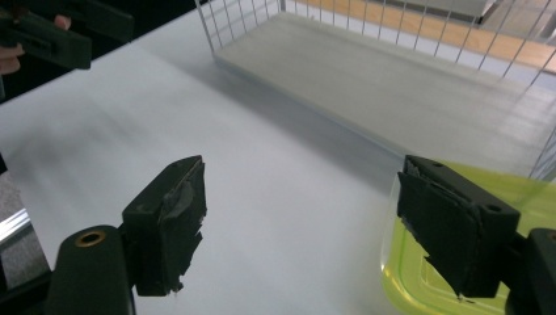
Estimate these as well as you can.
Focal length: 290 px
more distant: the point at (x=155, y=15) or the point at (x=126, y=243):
The point at (x=155, y=15)
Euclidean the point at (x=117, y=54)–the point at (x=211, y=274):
16.7 inches
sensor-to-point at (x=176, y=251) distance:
2.9 inches
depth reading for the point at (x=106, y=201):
11.5 inches
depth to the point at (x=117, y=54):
18.9 inches
